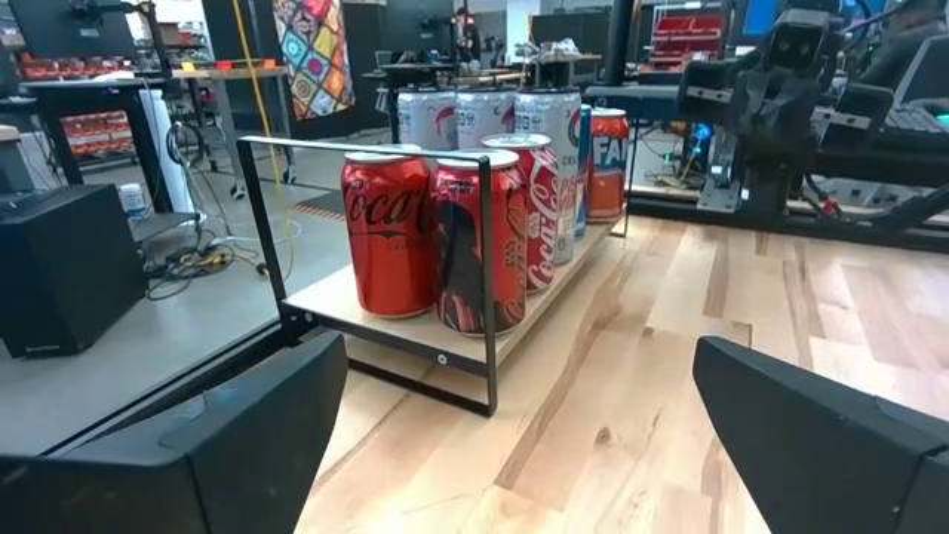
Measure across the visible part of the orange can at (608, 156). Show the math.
Actual size ≈ 12.4 cm
Edge pixels: (605, 222), (611, 109)
Size in the image = √((611 − 605)² + (222 − 109)²) = 113 px
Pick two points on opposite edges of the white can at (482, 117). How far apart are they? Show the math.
Actual size ≈ 5.0 cm
Edge pixels: (457, 117), (513, 117)
Size in the image = 513 − 457 = 56 px
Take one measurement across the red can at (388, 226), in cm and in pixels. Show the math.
Actual size ≈ 11.8 cm
Edge pixels: (384, 154), (393, 317)
Size in the image = √((393 − 384)² + (317 − 154)²) = 163 px
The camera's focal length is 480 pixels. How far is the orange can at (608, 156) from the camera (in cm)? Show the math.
Distance = focal length × actual size / size in the image = 480 × 12.4 / 113 = 52.7 cm
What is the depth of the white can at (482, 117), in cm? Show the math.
Distance = focal length × actual size / size in the image = 480 × 5.0 / 56 = 42.9 cm
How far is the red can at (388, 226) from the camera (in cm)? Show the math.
Distance = focal length × actual size / size in the image = 480 × 11.8 / 163 = 34.7 cm
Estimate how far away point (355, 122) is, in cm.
577.1
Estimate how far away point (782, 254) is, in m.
0.579
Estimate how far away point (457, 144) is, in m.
0.471
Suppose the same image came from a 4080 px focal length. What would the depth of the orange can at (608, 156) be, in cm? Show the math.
Distance = focal length × actual size / size in the image = 4080 × 12.4 / 113 = 447.7 cm
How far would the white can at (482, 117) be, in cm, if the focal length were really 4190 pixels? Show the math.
Distance = focal length × actual size / size in the image = 4190 × 5.0 / 56 = 374.1 cm
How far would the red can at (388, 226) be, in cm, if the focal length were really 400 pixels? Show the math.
Distance = focal length × actual size / size in the image = 400 × 11.8 / 163 = 29.0 cm
